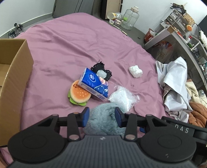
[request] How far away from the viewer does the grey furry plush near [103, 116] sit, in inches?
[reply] 6.0 inches
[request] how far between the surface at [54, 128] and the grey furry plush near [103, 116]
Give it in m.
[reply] 0.096 metres
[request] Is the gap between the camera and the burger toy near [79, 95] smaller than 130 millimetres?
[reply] no
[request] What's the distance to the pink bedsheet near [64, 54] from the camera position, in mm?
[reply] 262 millimetres
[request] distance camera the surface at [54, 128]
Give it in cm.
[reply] 6.8 centimetres
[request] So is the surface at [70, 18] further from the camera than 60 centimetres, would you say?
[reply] no
